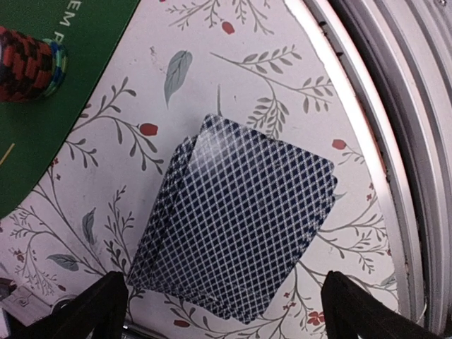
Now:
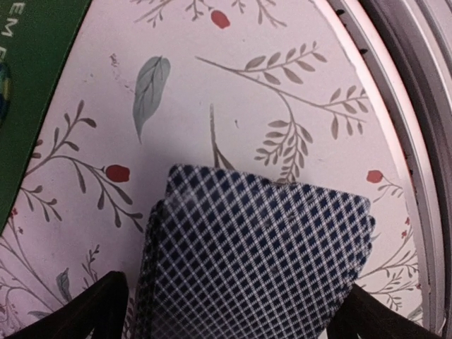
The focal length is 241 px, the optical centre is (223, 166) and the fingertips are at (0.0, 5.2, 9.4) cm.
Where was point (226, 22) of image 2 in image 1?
[232, 29]
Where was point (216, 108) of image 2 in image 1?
[222, 87]
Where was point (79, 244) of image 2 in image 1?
[109, 185]
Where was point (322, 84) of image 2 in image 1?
[297, 74]
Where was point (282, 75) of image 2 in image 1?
[269, 67]
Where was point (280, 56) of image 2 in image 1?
[268, 54]
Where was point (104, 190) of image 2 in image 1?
[137, 141]
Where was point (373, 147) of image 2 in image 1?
[337, 121]
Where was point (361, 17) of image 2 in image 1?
[338, 27]
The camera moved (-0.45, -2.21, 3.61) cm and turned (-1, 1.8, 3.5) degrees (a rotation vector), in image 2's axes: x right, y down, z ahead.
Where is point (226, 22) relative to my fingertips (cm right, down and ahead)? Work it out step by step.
Match in image 1: (232, 29)
Lens distortion: large, but it mostly cancels out here
Corrected for the turn = (232, 29) rotated by (1, -1.8, -3.5) degrees = (216, 23)
Disparity in x = 216 − 226 = -10 px
Pixels from centre = 216 − 223 = -7 px
Depth = (focal length × move right − pixels from centre × move ahead) ÷ disparity = (241 × (-0.45) − (-7) × 3.61) ÷ (-10) = (-108.45 − (-25.27)) ÷ (-10) = -83.18 ÷ (-10) = 8.3 cm
Right of the camera ≈ 0.1 cm
Down from the camera ≈ -5.6 cm
From the fingertips = (right, down, depth) − fingertips = (0.1, -5.6, 8.3) − (0.0, 5.2, 9.4) = (0.1, -10.8, -1.1) cm
Between the fingers? no
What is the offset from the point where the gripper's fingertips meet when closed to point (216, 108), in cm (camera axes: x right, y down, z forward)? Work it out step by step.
Match in image 1: (222, 87)
Lens distortion: too large to triangulate
Depth by eye ≈ 8.3 cm
Right of the camera = (x − centre x) × depth ÷ focal length = (216 − 223) × 8.3 ÷ 241 = -0.2 cm
Down from the camera = (y − centre y) × depth ÷ focal length = (108 − 166) × 8.3 ÷ 241 = -2.0 cm
From the fingertips = (right, down, depth) − fingertips = (-0.2, -2.0, 8.3) − (0.0, 5.2, 9.4) = (-0.2, -7.2, -1.1) cm
Between the fingers? no
